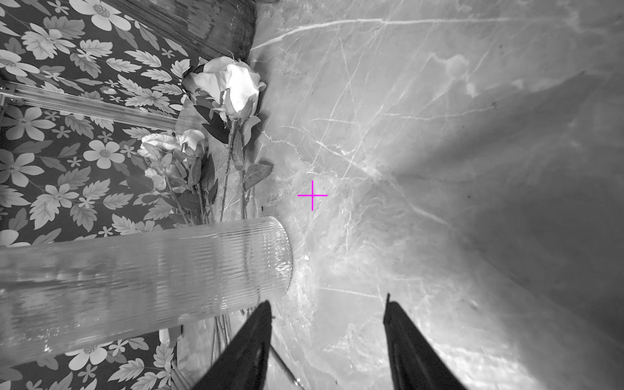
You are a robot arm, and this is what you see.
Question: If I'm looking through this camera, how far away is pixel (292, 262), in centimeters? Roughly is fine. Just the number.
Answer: 22

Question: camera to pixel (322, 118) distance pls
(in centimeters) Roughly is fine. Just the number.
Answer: 20

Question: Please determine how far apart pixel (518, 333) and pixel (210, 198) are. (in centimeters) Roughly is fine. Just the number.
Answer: 46

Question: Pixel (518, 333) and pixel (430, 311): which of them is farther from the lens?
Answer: pixel (430, 311)

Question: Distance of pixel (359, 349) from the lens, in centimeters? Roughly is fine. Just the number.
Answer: 16

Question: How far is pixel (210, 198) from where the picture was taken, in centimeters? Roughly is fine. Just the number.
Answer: 43

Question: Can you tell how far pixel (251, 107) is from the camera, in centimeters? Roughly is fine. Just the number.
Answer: 27

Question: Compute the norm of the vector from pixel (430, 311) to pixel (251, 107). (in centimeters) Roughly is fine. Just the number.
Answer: 27

